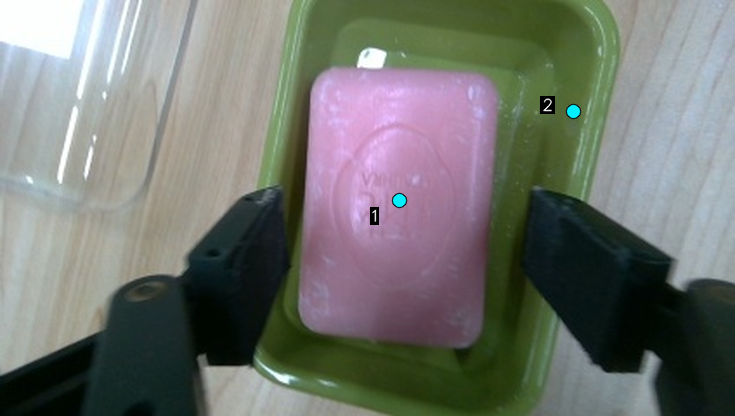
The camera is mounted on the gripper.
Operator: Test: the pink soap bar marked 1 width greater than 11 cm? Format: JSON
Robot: {"estimate": false}
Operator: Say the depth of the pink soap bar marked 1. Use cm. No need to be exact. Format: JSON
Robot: {"estimate_cm": 10}
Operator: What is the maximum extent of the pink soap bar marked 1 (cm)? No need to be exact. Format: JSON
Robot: {"estimate_cm": 7}
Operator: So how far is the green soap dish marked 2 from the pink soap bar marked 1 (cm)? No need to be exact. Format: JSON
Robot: {"estimate_cm": 6}
